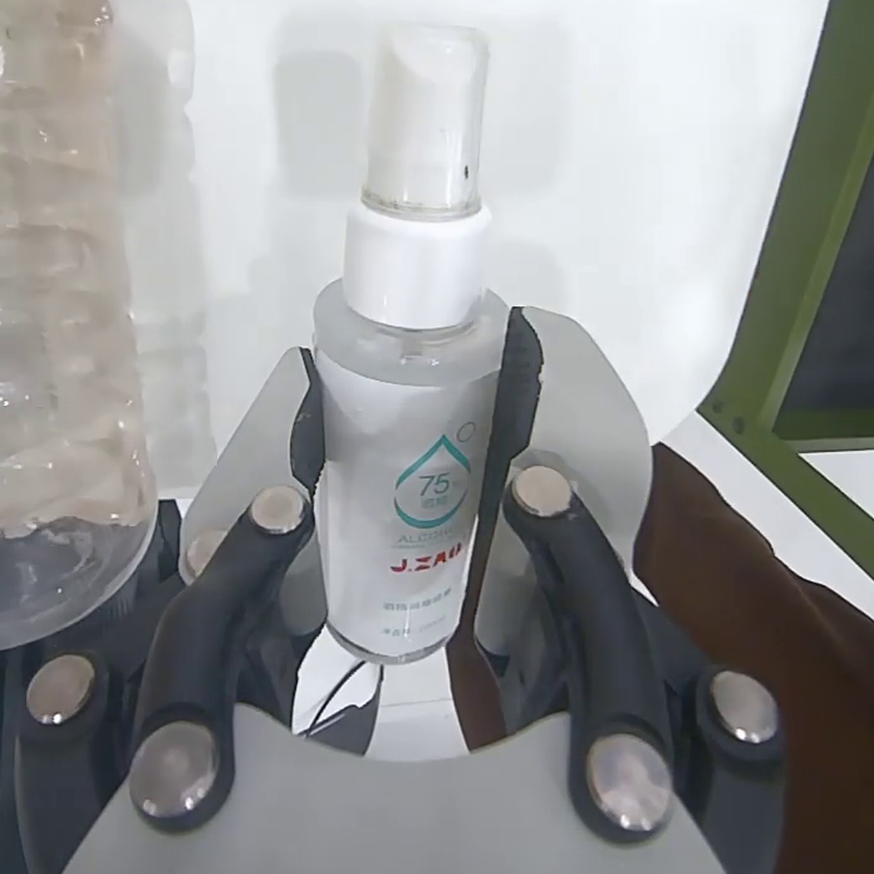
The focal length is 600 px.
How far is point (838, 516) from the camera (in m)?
0.323
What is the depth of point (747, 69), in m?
0.147
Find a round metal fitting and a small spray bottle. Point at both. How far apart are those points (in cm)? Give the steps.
Round metal fitting: pixel (62, 687), depth ≈ 7.0 cm
Small spray bottle: pixel (407, 332), depth ≈ 10.7 cm
Gap across the image ≈ 5.9 cm
Depth gap = 10.7 − 7.0 = 3.7 cm
Straight-line distance = √(gap across the image² + depth gap²) = √(5.9² + 3.7²) = 7.0 cm
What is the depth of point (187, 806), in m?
0.054
